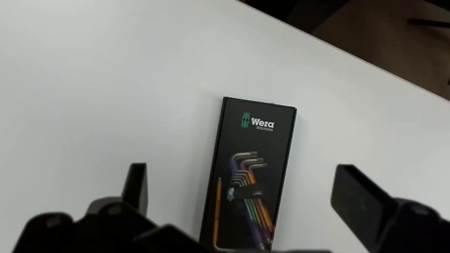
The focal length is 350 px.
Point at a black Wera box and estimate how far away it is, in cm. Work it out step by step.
Position in the image: (256, 123)
Endpoints: (211, 171), (283, 184)
Size in the image = √((283 - 211)² + (184 - 171)²) = 73 px
True size ≈ 9.6 cm
Distance = focal length × true size / size in the image = 350 × 9.6 / 73 = 46.0 cm
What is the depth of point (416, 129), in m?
0.470
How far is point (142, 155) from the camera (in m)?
0.510
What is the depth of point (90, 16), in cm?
50.4
